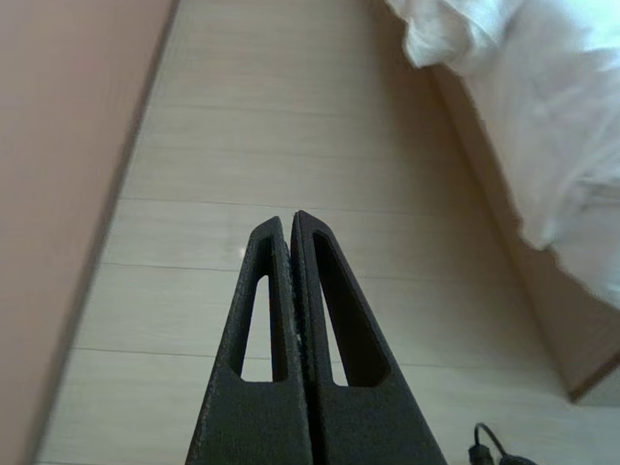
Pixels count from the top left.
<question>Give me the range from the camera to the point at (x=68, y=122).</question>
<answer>Looks like 787 mm.</answer>
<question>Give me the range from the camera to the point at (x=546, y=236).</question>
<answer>Looks like 654 mm.</answer>
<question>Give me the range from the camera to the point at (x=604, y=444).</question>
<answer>Looks like 843 mm.</answer>
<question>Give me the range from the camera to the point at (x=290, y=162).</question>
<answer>Looks like 1236 mm.</answer>
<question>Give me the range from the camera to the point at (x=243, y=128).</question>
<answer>Looks like 1306 mm.</answer>
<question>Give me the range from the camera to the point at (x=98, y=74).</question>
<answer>Looks like 930 mm.</answer>
